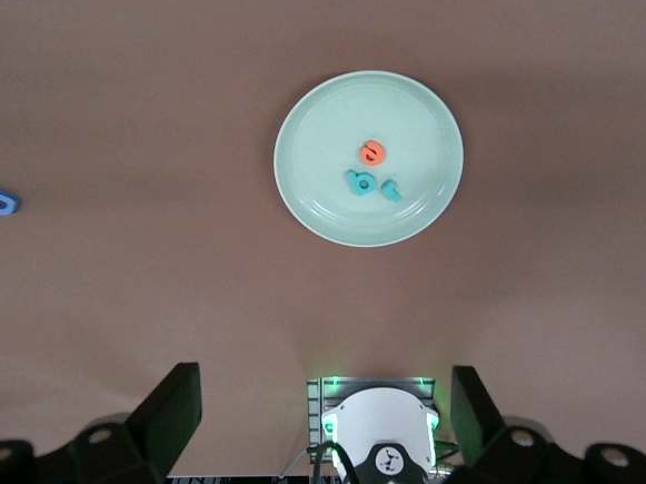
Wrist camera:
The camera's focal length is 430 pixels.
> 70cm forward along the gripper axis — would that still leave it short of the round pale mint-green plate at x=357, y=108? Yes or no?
no
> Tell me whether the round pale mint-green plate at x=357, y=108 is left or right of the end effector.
For the round pale mint-green plate at x=357, y=108, it's right.
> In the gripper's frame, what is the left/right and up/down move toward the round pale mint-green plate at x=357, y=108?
Aligning the claw with the round pale mint-green plate at x=357, y=108 in the gripper's own frame takes 1.2cm to the right and 13.9cm up.
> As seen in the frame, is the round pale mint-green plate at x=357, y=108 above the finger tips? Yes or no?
Yes.
